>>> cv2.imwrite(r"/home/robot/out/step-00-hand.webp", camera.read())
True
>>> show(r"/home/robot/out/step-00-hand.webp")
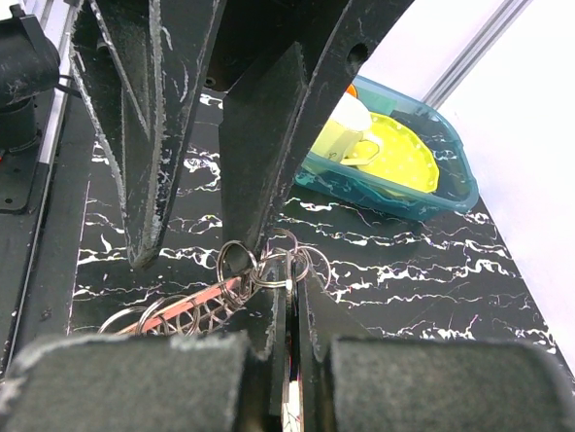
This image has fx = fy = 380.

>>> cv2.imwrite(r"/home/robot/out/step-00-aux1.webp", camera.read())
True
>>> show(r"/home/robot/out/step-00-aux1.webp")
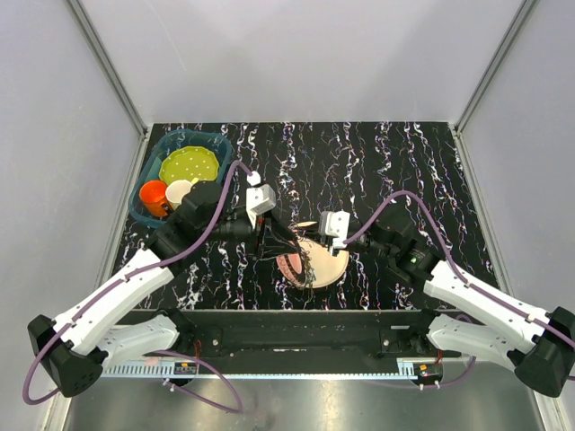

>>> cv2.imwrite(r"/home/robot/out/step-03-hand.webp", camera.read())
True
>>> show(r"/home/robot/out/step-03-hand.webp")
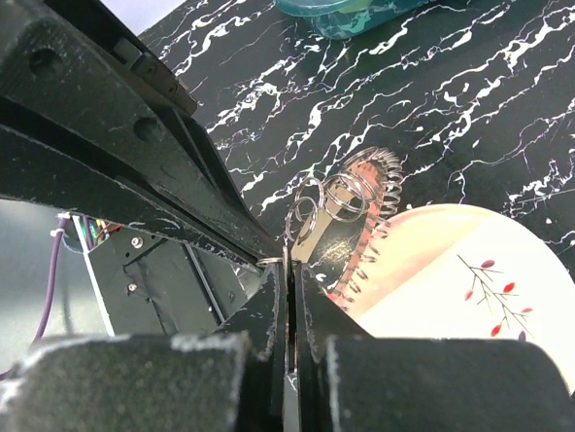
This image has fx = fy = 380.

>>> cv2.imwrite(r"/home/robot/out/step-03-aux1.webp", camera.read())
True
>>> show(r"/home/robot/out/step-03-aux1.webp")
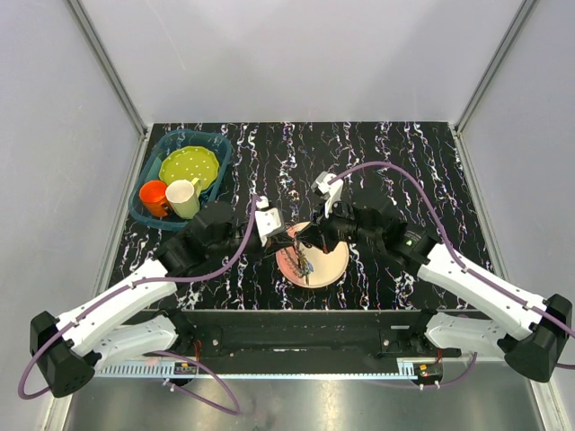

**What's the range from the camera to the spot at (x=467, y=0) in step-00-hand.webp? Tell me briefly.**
69.9 cm from the camera.

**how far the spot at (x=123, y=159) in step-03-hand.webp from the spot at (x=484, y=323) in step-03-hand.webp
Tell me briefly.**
Close to 32.7 cm.

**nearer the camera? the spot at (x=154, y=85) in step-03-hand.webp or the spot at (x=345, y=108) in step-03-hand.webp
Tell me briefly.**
Looks like the spot at (x=154, y=85) in step-03-hand.webp.

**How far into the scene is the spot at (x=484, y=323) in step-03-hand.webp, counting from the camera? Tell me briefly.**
Roughly 32.9 cm.

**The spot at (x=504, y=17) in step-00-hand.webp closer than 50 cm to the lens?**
no

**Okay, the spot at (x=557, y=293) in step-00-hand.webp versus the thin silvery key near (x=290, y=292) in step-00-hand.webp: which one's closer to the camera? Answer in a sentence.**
The thin silvery key near (x=290, y=292) in step-00-hand.webp sits closer.

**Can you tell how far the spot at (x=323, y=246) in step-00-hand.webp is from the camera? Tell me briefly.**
Looks like 52.7 cm.

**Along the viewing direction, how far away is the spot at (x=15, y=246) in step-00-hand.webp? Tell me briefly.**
Around 37.3 cm.

